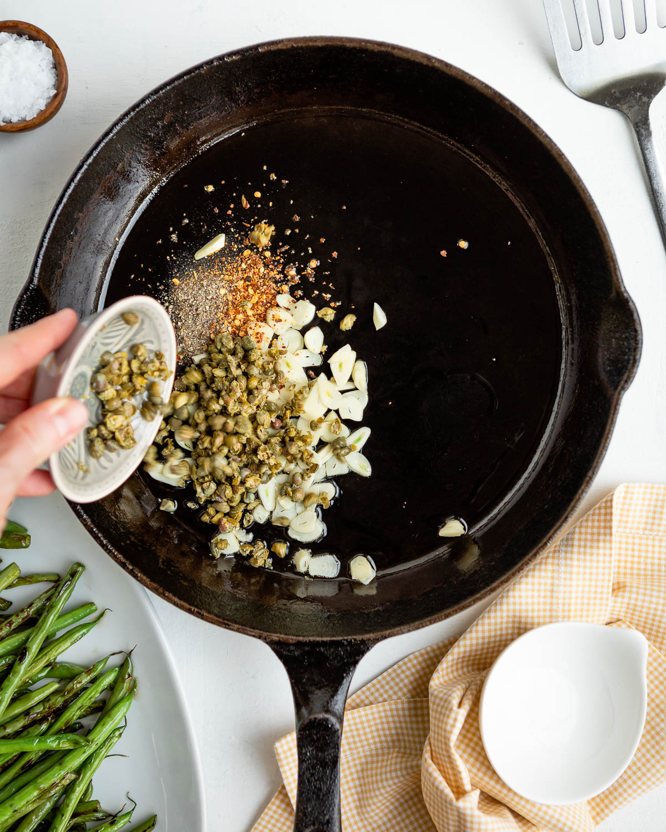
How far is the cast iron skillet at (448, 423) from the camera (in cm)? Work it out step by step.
Opposite edges: (364, 42), (299, 829)
True span ≈ 36.0 cm
Span in pixels = √((364 − 299)² + (829 − 42)²) = 790 px
Focal length ≈ 1320 px
Distance = focal length × true span ÷ span in pixels = 1320 × 36.0 ÷ 790 = 60.2 cm
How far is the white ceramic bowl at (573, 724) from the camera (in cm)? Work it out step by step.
Opposite edges: (566, 621), (565, 803)
True span ≈ 8.1 cm
Span in pixels = √((566 − 565)² + (803 − 621)²) = 182 px
Distance = focal length × true span ÷ span in pixels = 1320 × 8.1 ÷ 182 = 58.7 cm
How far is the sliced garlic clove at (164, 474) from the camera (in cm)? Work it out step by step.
Opposite edges: (144, 467), (185, 480)
True span ≈ 1.9 cm
Span in pixels = √((185 − 144)² + (480 − 467)²) = 43 px
Distance = focal length × true span ÷ span in pixels = 1320 × 1.9 ÷ 43 = 58.3 cm
